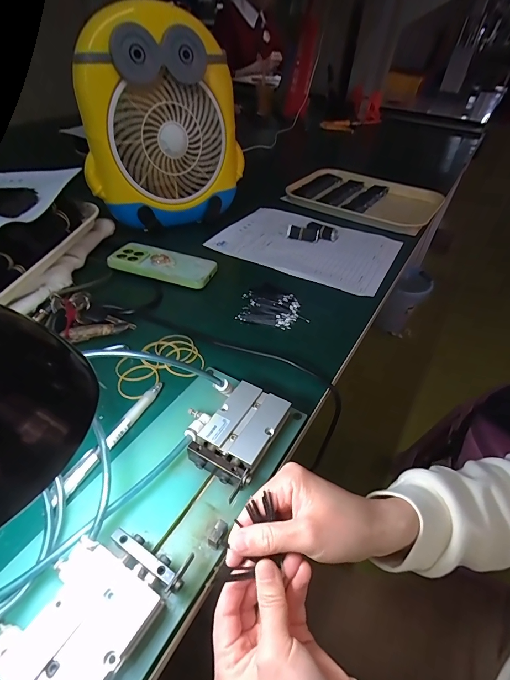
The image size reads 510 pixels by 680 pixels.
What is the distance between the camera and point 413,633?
1.315 feet

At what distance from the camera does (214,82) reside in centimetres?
56.0

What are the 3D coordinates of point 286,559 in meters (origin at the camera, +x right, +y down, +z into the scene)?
(0.022, 0.151, 0.226)

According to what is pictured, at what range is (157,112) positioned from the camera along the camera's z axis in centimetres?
52.7

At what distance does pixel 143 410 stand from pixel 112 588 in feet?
0.511

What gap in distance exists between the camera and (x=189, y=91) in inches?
20.95

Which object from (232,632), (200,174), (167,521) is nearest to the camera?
(232,632)

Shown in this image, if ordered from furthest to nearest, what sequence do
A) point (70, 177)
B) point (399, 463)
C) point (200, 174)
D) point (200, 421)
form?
point (399, 463) > point (200, 174) > point (70, 177) > point (200, 421)

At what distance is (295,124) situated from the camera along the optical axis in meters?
1.201

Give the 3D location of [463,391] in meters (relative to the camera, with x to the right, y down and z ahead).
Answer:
(1.158, 0.292, 1.910)

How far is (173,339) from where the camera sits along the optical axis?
1.369 ft

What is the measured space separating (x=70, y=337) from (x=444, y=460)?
756 millimetres

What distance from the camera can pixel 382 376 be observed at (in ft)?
5.896

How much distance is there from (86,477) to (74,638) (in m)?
0.117

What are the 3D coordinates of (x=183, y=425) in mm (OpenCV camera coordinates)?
(-65, 79, 308)

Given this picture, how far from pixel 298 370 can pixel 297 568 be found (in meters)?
0.195

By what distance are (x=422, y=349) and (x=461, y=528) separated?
165.3 cm

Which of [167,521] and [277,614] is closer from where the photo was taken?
[277,614]

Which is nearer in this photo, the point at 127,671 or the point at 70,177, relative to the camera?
the point at 127,671

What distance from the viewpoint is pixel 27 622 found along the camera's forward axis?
7.79 inches

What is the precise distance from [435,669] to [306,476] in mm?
353

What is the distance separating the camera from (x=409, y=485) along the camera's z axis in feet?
0.933

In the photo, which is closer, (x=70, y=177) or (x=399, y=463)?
(x=70, y=177)
